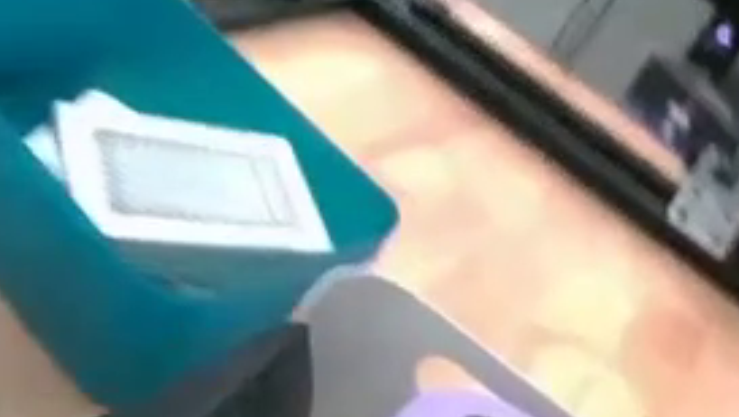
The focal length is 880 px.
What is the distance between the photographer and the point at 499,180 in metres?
0.57

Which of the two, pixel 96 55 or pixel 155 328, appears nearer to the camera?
pixel 155 328

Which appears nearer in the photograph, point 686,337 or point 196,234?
point 196,234

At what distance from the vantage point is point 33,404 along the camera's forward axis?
1.021 feet

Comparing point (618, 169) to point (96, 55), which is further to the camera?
point (618, 169)

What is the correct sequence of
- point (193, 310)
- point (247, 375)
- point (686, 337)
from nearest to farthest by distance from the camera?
point (247, 375) < point (193, 310) < point (686, 337)

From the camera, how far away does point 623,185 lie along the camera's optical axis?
616mm

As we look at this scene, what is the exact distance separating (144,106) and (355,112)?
154 mm

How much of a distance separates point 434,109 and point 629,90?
276.3cm

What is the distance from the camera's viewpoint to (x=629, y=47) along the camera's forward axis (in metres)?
3.43

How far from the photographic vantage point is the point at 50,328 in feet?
1.05

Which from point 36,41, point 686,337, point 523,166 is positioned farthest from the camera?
point 523,166

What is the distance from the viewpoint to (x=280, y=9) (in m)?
0.59

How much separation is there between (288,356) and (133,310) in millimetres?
200

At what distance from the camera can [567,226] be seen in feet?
1.85

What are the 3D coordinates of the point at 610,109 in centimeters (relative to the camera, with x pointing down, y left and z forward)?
(-9.0, -21.9, 76.9)

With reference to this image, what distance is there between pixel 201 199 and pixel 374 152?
0.697 feet

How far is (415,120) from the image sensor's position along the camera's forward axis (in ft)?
1.91

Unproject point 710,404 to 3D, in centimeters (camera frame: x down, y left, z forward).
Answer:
(11.2, -19.4, 47.7)

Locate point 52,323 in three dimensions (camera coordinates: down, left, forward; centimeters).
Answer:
(3.9, 10.5, 31.9)

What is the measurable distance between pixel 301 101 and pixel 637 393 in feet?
0.84

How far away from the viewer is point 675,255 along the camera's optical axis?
0.60 meters
